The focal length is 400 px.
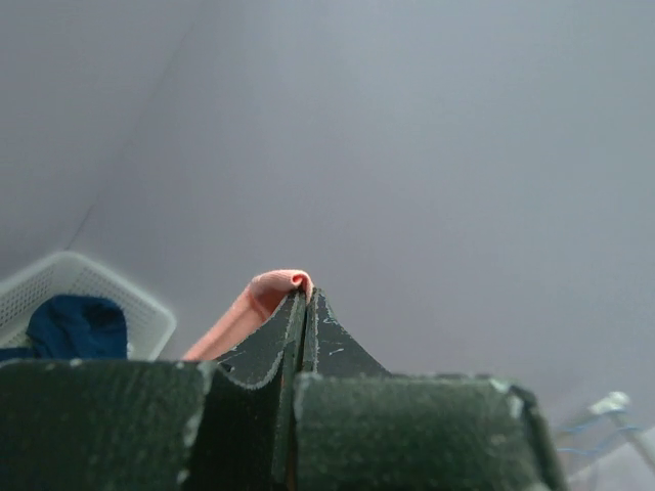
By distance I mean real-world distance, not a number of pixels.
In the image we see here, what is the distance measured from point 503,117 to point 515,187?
12.0 centimetres

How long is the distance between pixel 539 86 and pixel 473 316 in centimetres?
42.0

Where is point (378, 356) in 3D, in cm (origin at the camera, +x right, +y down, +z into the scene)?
(10.9, 22.7, 83.7)

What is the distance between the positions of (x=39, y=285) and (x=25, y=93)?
43.1 cm

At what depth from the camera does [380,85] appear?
24.75 inches

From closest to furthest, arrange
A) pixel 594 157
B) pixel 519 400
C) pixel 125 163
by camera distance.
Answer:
pixel 519 400, pixel 594 157, pixel 125 163

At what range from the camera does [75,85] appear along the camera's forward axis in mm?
476

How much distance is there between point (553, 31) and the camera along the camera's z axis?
578 millimetres

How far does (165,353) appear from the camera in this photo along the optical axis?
2.858 ft

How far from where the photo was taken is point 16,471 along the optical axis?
0.095 ft

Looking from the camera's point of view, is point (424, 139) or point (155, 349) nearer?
point (424, 139)

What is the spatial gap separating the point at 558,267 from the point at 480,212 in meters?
0.185

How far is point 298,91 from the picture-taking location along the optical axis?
64.3cm

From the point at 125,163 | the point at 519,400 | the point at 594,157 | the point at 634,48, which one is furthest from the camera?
the point at 125,163

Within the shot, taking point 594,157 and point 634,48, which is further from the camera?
point 594,157

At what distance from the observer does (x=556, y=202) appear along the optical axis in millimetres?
677

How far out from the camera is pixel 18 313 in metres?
0.690

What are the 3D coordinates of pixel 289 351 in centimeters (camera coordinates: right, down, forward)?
(-0.8, 2.3, 8.7)

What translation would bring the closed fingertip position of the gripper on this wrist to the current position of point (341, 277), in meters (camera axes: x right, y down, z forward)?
(0.035, 0.039, 0.619)

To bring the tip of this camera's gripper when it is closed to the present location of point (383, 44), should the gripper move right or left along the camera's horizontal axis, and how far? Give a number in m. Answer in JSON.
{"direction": "right", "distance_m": 0.093}

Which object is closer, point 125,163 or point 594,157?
point 594,157

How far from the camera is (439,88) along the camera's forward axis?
24.50 inches

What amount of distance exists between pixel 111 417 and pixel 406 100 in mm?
667

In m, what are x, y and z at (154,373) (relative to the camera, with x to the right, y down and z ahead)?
(-0.015, 0.011, 0.034)

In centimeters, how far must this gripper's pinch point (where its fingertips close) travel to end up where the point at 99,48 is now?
49.0

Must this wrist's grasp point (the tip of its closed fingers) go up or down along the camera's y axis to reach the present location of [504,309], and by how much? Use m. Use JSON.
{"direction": "down", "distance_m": 0.101}

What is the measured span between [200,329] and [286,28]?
596mm
